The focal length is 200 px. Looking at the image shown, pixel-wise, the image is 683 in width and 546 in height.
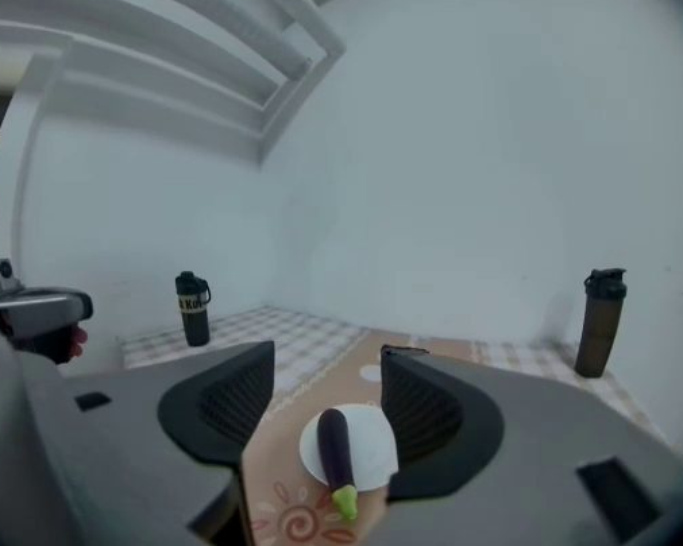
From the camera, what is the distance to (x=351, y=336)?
64.9 centimetres

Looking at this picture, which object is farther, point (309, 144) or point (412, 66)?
point (309, 144)

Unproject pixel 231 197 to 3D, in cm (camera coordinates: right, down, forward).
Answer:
(-49.7, -33.4, 80.2)

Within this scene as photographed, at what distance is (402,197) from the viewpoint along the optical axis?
60.2cm

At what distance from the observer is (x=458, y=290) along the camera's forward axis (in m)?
0.564

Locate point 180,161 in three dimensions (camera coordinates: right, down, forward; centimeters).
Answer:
(-63.3, -42.5, 58.6)

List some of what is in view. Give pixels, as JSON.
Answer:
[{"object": "eggplant", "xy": [336, 441]}]

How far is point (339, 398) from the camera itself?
37.8 centimetres

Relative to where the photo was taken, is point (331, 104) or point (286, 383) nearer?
point (286, 383)

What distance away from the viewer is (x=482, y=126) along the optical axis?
1.459ft

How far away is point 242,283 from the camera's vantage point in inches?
34.81

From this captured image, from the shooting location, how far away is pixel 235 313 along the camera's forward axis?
0.827 m

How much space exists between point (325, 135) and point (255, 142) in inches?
17.37

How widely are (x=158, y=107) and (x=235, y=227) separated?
617 millimetres

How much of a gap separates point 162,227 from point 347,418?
814mm

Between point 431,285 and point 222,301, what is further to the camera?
point 222,301

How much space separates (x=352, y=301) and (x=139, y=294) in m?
0.763

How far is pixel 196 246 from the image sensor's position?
27.27 inches
